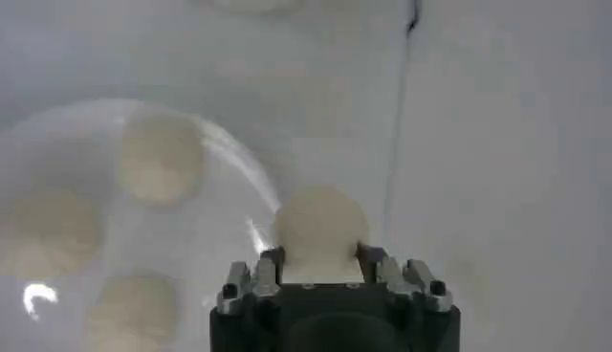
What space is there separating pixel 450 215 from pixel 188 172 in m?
0.303

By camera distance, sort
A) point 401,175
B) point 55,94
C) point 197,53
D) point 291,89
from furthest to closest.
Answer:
point 401,175 → point 291,89 → point 197,53 → point 55,94

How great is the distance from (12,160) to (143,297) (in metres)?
0.171

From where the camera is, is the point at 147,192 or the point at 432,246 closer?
the point at 147,192

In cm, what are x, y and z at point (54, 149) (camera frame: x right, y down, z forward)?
(-23.4, -2.8, 28.3)

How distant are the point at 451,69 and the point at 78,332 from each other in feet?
1.702

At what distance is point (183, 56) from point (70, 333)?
29.9 cm

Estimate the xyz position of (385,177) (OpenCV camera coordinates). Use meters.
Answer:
(0.116, -0.005, 0.468)

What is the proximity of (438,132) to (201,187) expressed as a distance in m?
0.307

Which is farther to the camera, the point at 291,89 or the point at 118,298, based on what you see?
the point at 291,89

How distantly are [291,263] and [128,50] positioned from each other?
288 millimetres

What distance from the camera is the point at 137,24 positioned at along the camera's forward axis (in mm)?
328

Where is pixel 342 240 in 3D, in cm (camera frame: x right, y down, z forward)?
(2.2, 3.8, 19.9)

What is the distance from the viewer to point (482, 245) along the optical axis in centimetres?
32.9

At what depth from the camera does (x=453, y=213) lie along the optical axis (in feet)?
1.192

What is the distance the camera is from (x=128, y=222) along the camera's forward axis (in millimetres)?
314

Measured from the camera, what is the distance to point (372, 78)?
0.465 metres

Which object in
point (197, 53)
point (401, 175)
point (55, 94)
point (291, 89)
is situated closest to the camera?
point (55, 94)

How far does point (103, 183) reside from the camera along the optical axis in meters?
0.305

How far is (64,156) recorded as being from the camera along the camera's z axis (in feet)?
0.945

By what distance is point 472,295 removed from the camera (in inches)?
12.58

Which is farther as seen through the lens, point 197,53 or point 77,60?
point 197,53

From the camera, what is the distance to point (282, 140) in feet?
1.303
